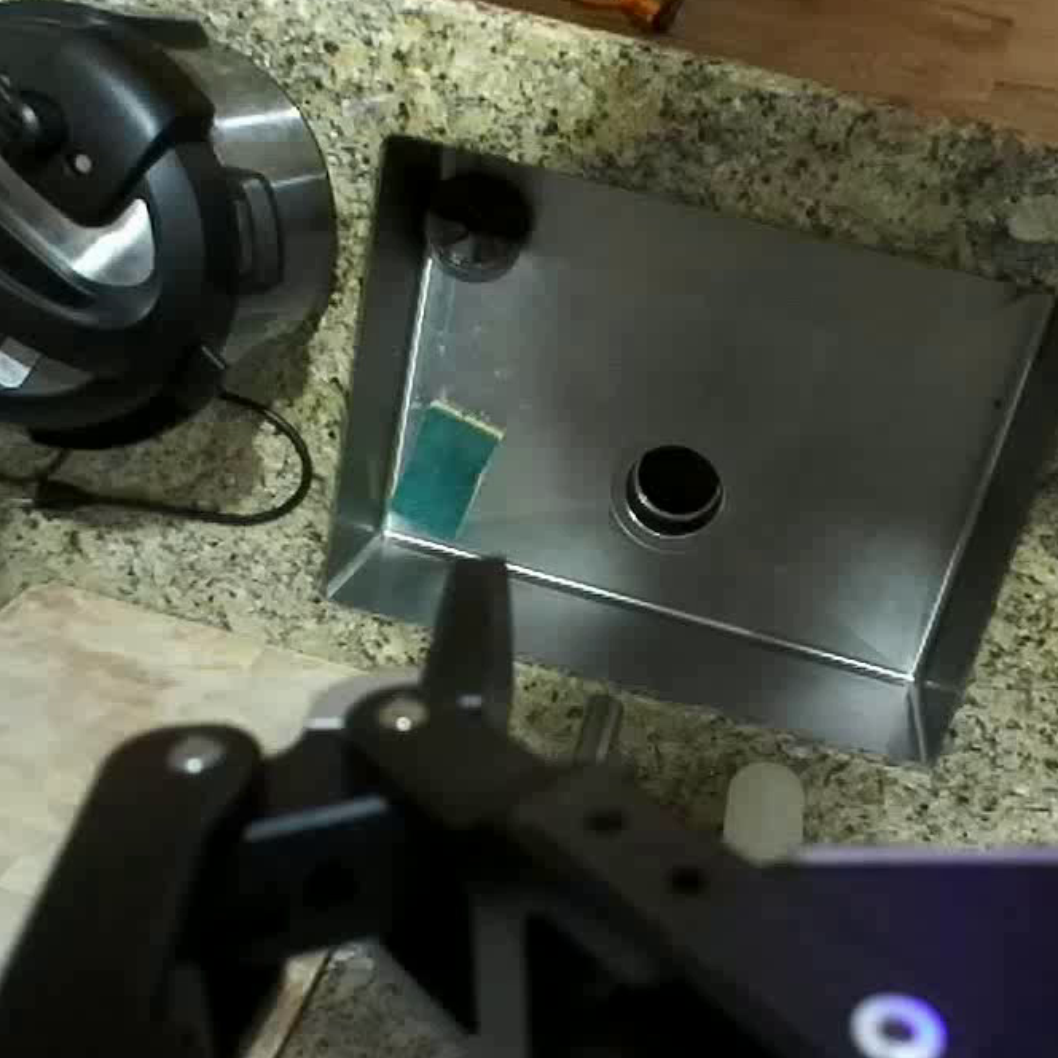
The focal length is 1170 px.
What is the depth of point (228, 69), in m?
0.75
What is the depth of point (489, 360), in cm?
102.2
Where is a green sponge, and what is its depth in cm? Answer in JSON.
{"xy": [456, 440], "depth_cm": 104.1}
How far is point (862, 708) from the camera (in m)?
0.98
